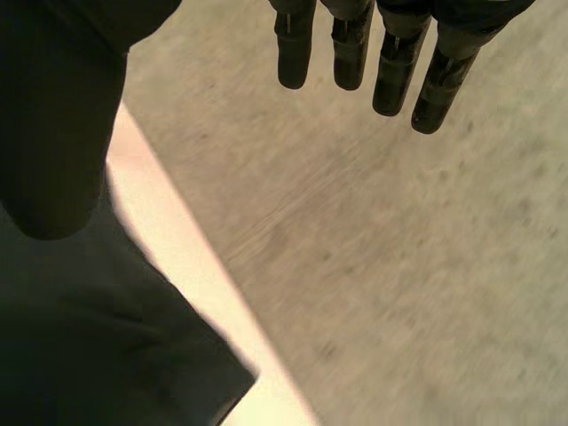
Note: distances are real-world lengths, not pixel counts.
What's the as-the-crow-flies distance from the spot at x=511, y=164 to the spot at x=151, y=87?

649 millimetres

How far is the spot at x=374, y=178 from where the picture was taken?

525 millimetres

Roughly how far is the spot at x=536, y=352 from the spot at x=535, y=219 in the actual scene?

165 millimetres

